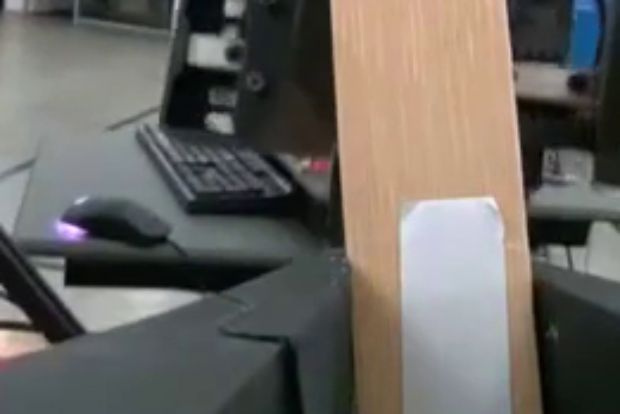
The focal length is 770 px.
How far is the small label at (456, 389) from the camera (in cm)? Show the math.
Real span ≈ 1.3 cm
Edge pixels: (403, 391), (510, 388)
Span in the image = √((510 − 403)² + (391 − 388)²) = 107 px
Depth = focal length × real span ÷ span in the image = 770 × 1.3 ÷ 107 = 9.4 cm
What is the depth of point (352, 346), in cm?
9.3
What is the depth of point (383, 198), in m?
0.098
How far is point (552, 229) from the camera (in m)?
1.029
